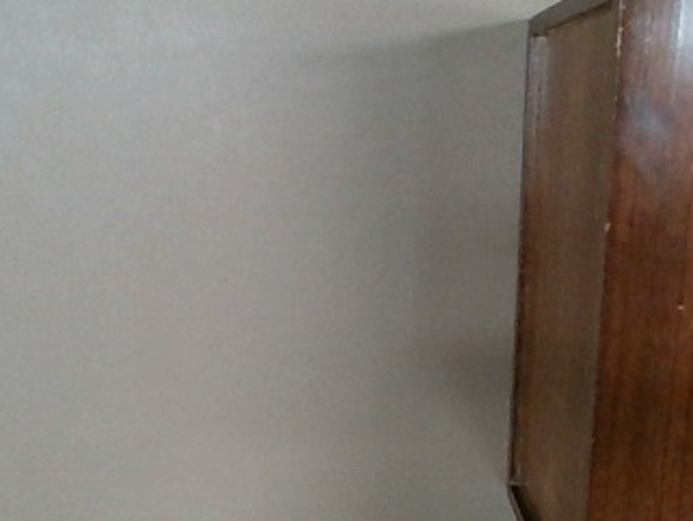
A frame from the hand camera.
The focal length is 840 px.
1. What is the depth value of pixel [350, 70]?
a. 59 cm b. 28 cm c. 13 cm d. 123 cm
a. 59 cm
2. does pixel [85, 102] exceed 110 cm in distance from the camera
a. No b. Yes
a. No
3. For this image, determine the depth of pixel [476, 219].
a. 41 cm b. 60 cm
b. 60 cm
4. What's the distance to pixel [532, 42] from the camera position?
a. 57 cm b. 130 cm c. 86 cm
a. 57 cm
